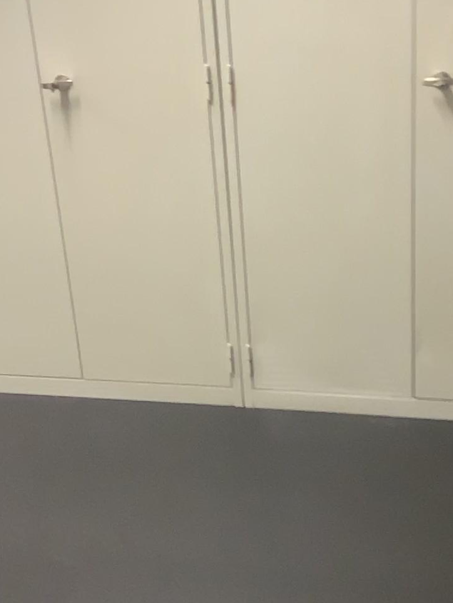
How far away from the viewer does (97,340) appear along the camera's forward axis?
2997mm

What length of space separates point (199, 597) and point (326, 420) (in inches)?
32.1

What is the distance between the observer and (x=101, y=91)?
8.79ft

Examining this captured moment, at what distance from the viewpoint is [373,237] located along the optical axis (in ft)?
8.64

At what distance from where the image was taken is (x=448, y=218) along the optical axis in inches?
101

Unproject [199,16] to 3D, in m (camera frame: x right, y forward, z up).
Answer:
(-0.07, 2.52, 0.73)

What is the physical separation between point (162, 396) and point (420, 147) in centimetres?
109

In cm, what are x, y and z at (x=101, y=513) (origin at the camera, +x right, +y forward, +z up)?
(-30, 246, -52)

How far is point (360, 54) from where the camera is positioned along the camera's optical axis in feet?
8.05

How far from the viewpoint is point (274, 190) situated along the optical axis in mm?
2657

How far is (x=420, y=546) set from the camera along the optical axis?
224cm

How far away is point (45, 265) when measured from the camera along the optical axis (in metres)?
2.94

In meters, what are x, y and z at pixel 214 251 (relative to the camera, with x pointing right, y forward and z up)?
(-0.03, 2.78, 0.14)

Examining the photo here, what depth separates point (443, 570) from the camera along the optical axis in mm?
2157
